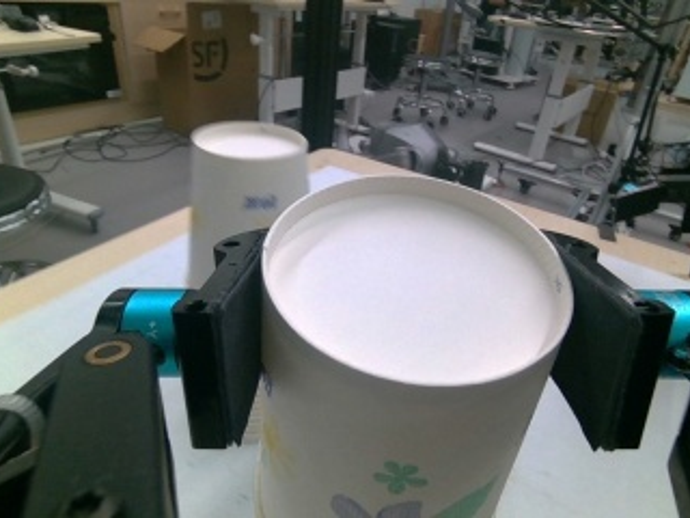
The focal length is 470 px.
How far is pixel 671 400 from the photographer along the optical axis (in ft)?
1.14

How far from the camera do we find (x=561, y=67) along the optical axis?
2378 mm

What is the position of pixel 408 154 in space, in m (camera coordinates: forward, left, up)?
(2.011, -0.275, 0.451)

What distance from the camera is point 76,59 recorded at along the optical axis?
2.35 meters

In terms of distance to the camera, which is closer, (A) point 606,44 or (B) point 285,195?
(B) point 285,195

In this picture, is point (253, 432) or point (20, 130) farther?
point (20, 130)

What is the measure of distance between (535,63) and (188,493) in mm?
5808

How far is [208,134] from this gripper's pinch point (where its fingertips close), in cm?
15.0

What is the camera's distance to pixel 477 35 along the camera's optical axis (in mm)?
4585

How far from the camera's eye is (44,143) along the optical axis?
2.33 meters

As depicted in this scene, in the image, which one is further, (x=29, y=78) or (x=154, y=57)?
(x=154, y=57)

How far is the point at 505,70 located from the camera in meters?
4.76

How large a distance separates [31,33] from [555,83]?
2.29 metres

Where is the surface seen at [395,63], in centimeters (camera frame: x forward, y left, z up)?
(413.0, -45.1, 173.2)

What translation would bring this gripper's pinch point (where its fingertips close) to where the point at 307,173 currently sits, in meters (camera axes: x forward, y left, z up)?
(0.117, 0.031, 0.049)

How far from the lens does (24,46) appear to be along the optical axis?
4.042 ft

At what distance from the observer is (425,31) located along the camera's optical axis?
4769 millimetres

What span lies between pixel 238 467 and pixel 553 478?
192mm

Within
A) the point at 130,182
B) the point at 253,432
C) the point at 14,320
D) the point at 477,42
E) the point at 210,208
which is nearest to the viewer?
the point at 210,208

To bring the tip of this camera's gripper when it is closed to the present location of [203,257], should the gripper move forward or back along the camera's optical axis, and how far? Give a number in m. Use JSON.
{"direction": "forward", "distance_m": 0.118}

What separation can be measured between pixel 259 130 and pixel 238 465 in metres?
0.19

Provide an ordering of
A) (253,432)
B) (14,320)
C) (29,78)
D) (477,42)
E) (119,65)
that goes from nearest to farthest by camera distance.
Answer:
(253,432) < (14,320) < (29,78) < (119,65) < (477,42)

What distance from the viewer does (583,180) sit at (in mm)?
2503

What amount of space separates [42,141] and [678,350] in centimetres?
281.8

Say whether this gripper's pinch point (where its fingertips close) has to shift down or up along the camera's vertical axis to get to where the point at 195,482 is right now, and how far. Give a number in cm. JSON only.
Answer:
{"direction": "down", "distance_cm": 11.8}

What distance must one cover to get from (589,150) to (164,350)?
135.53 inches

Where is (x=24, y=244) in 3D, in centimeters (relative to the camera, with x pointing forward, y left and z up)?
(158.5, 107.1, 4.7)
